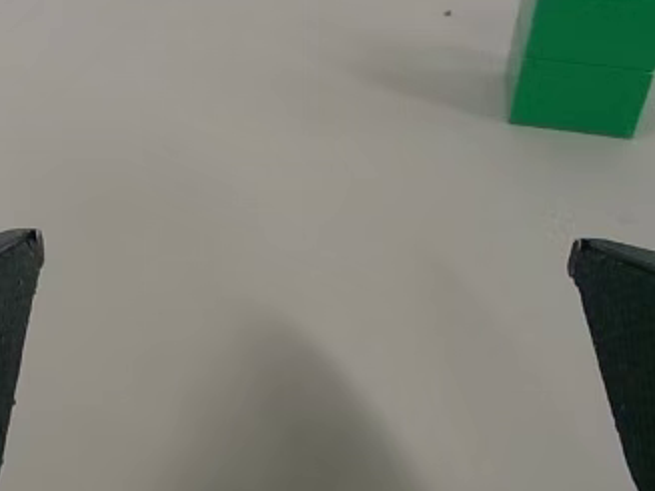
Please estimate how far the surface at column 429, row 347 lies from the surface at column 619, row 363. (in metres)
~0.055 m

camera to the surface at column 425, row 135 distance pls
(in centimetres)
Roughly 21.2 cm from the viewpoint.

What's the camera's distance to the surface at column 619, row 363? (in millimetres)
The depth is 95 mm.

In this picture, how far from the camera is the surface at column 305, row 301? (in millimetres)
The depth is 155 mm.

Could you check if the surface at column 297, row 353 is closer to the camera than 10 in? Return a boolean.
True

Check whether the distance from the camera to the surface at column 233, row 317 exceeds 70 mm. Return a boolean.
True

